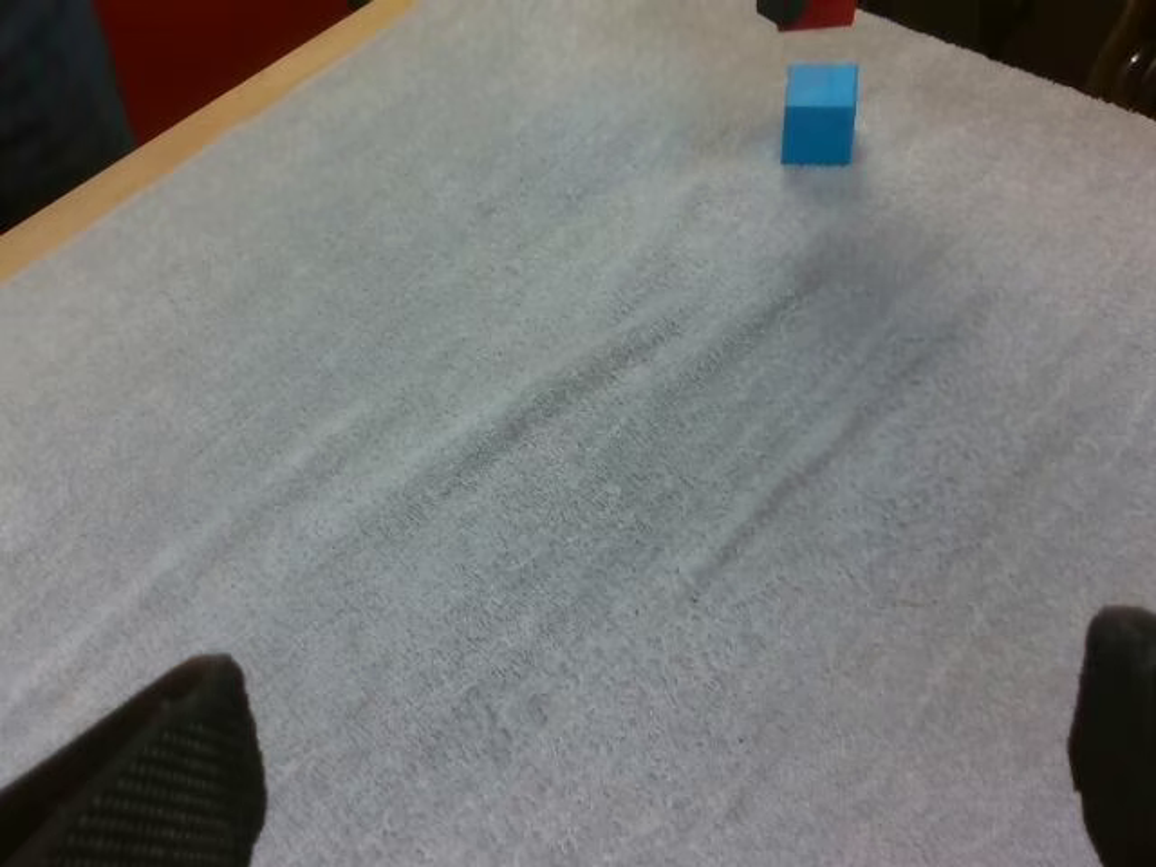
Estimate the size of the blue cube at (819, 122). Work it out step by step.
Physical size: about 5.5 cm
Edge pixels: (819, 64), (819, 165)
Size in pixels = 165 - 64 = 101 px
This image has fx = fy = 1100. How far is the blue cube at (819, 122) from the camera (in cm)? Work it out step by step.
Depth = focal length * physical size / size in pixels = 1100 * 5.5 / 101 = 59.9 cm
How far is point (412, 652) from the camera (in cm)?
46.6
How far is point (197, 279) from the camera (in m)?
0.623
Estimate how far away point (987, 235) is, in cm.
58.7
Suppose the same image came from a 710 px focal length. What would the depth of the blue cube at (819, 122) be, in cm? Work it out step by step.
Depth = focal length * physical size / size in pixels = 710 * 5.5 / 101 = 38.7 cm
